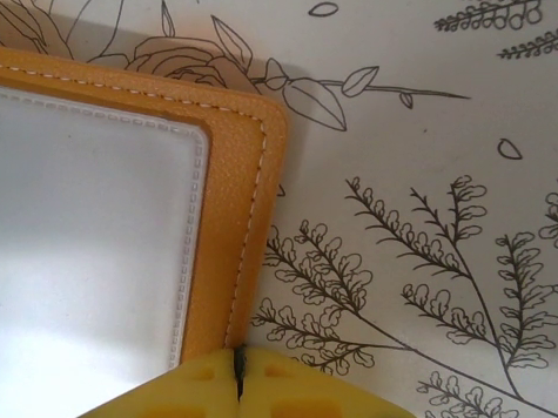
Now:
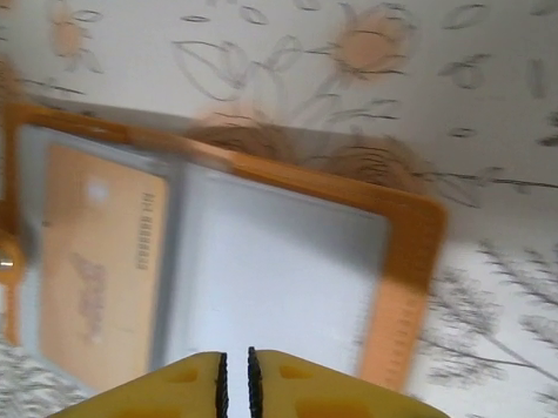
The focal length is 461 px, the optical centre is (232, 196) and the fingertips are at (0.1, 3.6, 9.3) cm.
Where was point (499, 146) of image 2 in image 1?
[375, 31]
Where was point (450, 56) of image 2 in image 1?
out of view
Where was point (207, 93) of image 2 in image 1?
out of view
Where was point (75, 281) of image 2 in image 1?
out of view
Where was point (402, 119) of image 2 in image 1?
out of view
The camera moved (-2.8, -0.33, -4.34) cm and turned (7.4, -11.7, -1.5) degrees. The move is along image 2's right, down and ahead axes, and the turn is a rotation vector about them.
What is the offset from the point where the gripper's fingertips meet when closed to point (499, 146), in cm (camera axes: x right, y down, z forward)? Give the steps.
Same point in image 1: (375, 31)
Lens distortion: small
Without the rotation = (375, 31) rotated by (-7.4, 11.7, 1.5) degrees = (483, 89)
Disparity in y = 89 - 146 = -57 px
Pixels from centre = 89 - 196 = -107 px
Depth = (focal length × move down - pixels from centre × move ahead) / disparity = (461 × (-0.33) - (-107) × (-4.34)) / (-57) = (-152.13 - 464.38) / (-57) = -616.51 / (-57) = 10.8 cm
Right of the camera = (x - centre x) × depth / focal length = (499 - 232) × 10.8 / 461 = 6.3 cm
Down from the camera = (y - centre y) × depth / focal length = (146 - 196) × 10.8 / 461 = -1.2 cm
From the fingertips = (right, down, depth) - fingertips = (6.3, -1.2, 10.8) - (0.1, 3.6, 9.3) = (6.2, -4.8, 1.5) cm
Between the fingers? no
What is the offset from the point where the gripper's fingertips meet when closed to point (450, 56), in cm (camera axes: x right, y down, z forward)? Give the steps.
Same point in image 1: out of view, so can't triangulate
Depth by eye ≈ 11.1 cm
Right of the camera = (x - centre x) × depth / focal length = (450 - 232) × 11.1 / 461 = 5.2 cm
Down from the camera = (y - centre y) × depth / focal length = (56 - 196) × 11.1 / 461 = -3.4 cm
From the fingertips = (right, down, depth) - fingertips = (5.2, -3.4, 11.1) - (0.1, 3.6, 9.3) = (5.1, -7.0, 1.8) cm
Between the fingers? no
